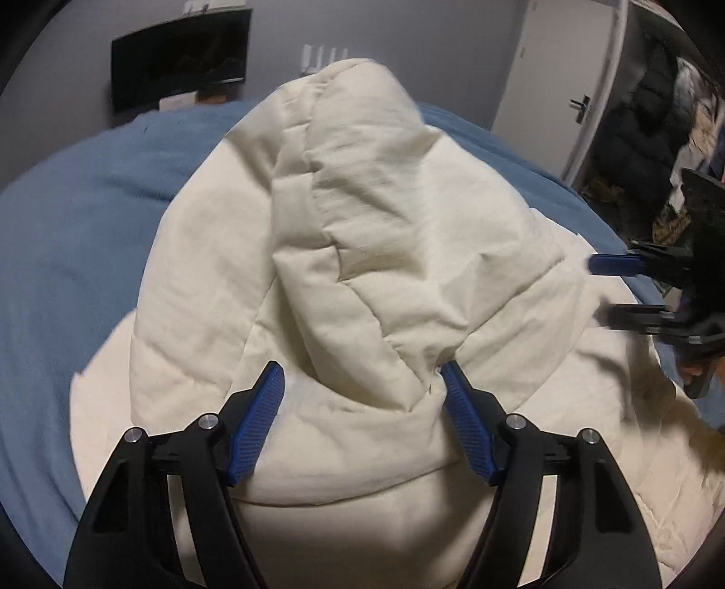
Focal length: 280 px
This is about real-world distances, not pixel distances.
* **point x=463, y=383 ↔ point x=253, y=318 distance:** 0.101 m
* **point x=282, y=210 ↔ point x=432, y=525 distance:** 0.148 m
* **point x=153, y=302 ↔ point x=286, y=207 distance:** 0.075 m
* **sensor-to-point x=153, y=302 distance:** 0.102 m
